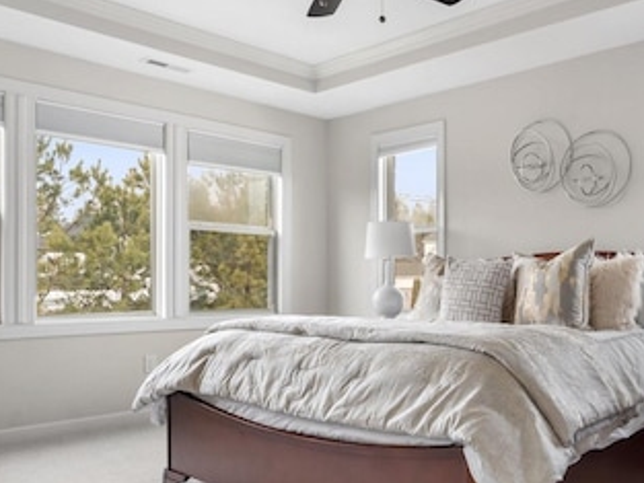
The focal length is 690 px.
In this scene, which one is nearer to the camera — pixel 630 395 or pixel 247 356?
pixel 630 395

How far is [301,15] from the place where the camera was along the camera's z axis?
438 centimetres

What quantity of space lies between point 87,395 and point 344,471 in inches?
113

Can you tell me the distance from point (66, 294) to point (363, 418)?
10.2 feet

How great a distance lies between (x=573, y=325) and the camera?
126 inches

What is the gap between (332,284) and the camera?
19.9 ft

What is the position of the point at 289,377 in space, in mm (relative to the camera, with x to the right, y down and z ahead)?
(-117, 531, 2701)

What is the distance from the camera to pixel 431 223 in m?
5.30

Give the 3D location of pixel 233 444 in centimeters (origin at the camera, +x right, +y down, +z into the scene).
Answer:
(-36, 87, 298)

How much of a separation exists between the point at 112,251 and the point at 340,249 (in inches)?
72.5

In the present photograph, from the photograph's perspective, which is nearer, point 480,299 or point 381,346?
point 381,346

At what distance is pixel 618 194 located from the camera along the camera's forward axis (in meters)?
4.01

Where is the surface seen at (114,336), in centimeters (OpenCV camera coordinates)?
(-136, 65, 492)

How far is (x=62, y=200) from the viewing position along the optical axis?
4.88 m

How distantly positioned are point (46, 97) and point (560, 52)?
323cm

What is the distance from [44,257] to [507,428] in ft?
12.0

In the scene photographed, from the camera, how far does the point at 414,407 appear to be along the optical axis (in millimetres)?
2154

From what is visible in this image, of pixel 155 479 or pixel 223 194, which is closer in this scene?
pixel 155 479

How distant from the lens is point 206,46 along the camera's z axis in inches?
191

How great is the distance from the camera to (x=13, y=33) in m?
4.47

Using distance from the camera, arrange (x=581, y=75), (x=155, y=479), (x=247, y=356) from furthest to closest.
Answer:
1. (x=581, y=75)
2. (x=155, y=479)
3. (x=247, y=356)

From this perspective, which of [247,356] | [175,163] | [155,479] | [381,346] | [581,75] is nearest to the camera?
[381,346]

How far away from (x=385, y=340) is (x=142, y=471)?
1.84 metres
